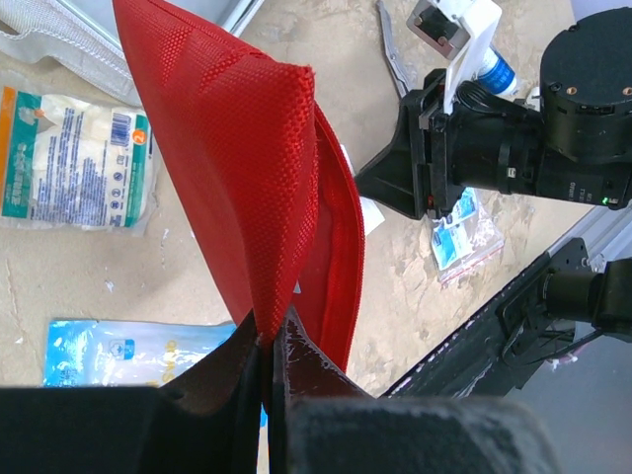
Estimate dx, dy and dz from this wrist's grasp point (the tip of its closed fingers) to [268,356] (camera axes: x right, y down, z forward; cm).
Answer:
(0.2, 0.3, -4.4)

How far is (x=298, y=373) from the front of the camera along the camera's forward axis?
0.087 m

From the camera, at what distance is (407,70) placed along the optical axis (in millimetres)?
443

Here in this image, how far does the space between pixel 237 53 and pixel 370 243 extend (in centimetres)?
33.2

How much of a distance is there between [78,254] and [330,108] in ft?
0.804

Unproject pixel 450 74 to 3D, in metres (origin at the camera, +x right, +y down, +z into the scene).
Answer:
(0.087, -0.105, 0.278)

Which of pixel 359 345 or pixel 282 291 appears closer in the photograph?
pixel 282 291

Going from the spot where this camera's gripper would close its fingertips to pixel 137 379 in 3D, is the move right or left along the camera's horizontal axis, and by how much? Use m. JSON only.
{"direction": "left", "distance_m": 0.114}

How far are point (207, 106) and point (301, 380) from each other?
0.214ft

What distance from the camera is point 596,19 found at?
21.1 cm

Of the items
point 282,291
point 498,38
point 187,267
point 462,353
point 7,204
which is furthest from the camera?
point 498,38

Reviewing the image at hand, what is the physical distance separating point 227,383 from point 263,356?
2.1 centimetres

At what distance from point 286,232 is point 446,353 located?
1.387 feet

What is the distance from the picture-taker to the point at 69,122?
0.273 m

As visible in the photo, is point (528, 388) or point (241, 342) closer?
point (241, 342)

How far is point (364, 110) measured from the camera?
0.415 m

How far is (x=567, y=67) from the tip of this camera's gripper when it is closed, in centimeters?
18.3

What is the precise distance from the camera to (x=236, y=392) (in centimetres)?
7.4

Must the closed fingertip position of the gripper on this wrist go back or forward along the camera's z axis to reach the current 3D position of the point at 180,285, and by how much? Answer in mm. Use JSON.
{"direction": "forward", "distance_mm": 175}

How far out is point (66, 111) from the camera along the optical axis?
273 mm

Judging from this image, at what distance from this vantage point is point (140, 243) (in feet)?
1.004

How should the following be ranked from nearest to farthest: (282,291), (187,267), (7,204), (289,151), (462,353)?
1. (289,151)
2. (282,291)
3. (7,204)
4. (187,267)
5. (462,353)

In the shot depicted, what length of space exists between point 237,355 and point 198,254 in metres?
0.244

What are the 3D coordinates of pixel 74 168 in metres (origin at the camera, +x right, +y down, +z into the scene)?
(-0.160, -0.045, 0.272)

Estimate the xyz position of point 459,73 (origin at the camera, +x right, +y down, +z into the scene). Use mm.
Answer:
(91, -104, 275)

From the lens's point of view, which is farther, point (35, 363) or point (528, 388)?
point (528, 388)

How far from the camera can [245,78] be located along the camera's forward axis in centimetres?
9.2
